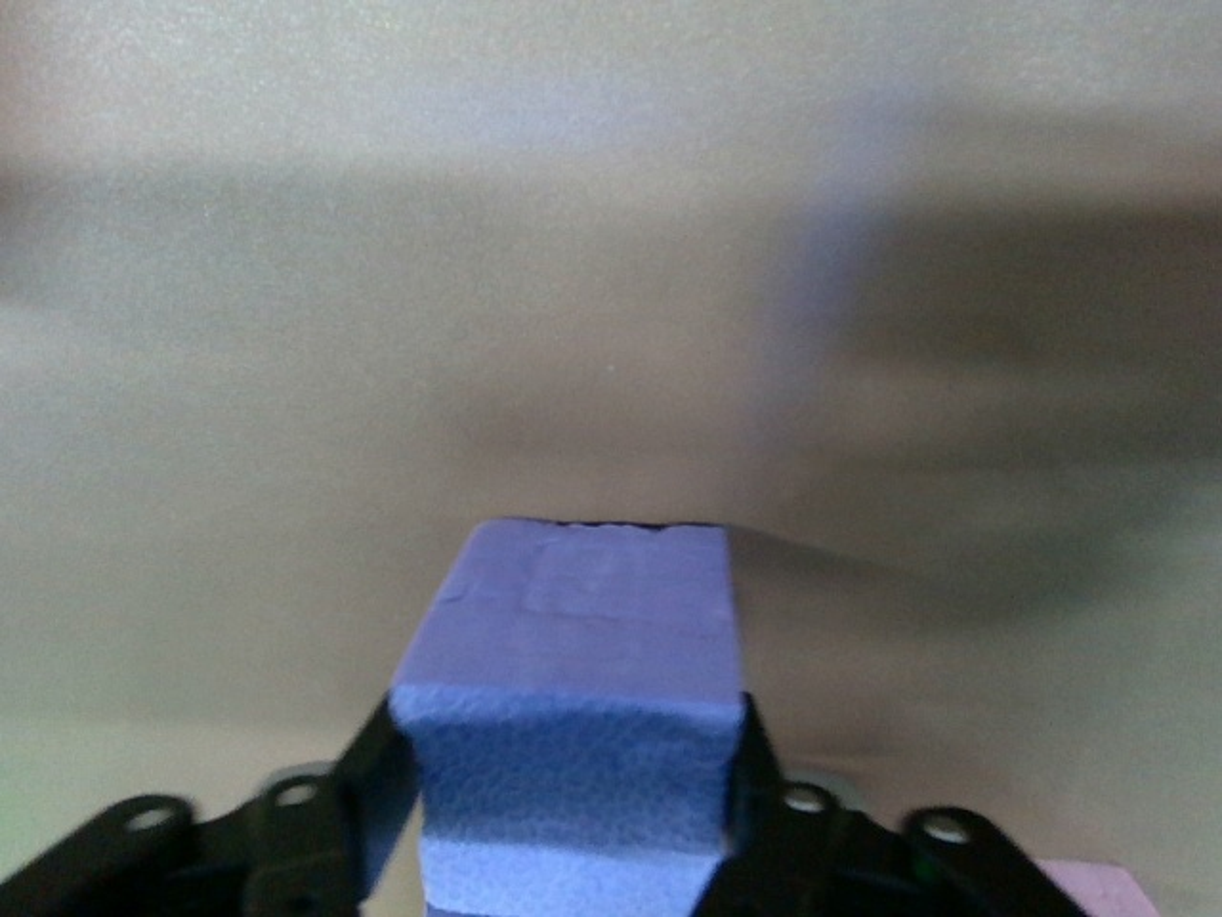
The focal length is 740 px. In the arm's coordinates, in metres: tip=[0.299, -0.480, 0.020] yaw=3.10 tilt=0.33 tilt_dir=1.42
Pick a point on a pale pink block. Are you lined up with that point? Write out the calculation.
Pale pink block: pixel (1104, 889)
Where the gripper would land: (570, 746)
Offset right in the image ≈ 0.151 m
Offset up in the image ≈ -0.080 m
Image right, in the arm's axes = (cos(yaw), sin(yaw)) = (cos(3.10), sin(3.10)) = (-0.999, 0.042)
Image up, in the arm's axes = (-sin(yaw), cos(yaw)) = (-0.042, -0.999)
Move = offset right · image right + offset up · image up = 0.151 · (-0.999, 0.042) + (-0.080) · (-0.042, -0.999) = (-0.147, 0.086) m
Goal = tip + move = (0.299, -0.480) + (-0.147, 0.086) = (0.152, -0.394) m
Distance to move = √((-0.147)² + 0.086²) = 0.170 m
Lined up (within 0.02 m)? 0.170 ≥ 0.02, so no
